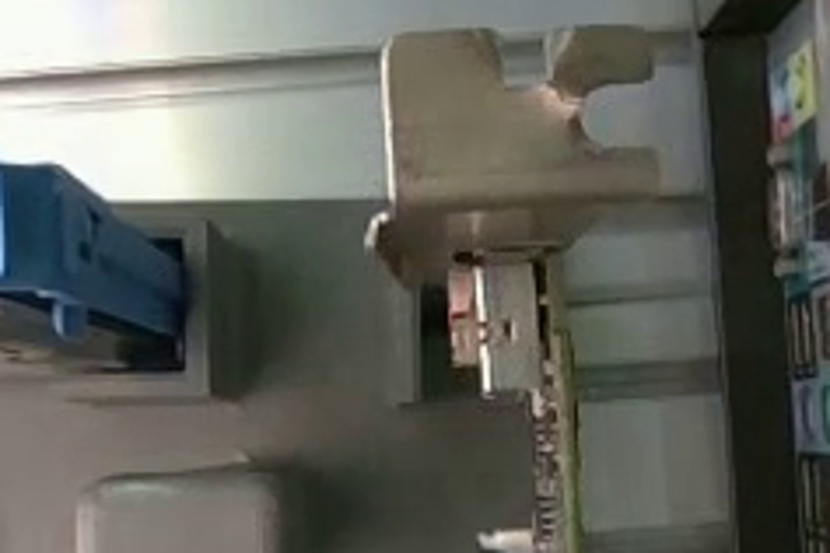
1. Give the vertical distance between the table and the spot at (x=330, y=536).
0.0 centimetres.
